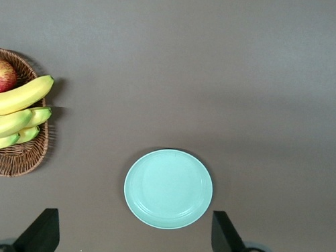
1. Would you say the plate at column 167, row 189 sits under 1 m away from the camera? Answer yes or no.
yes
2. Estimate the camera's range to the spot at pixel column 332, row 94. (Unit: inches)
around 22.3 in
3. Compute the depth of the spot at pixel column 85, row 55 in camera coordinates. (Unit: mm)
around 536 mm
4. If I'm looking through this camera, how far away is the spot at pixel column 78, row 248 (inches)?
around 25.7 in
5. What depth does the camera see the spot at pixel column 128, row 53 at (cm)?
around 53.7 cm
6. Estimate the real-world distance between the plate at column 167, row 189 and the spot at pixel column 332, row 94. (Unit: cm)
around 41.1 cm
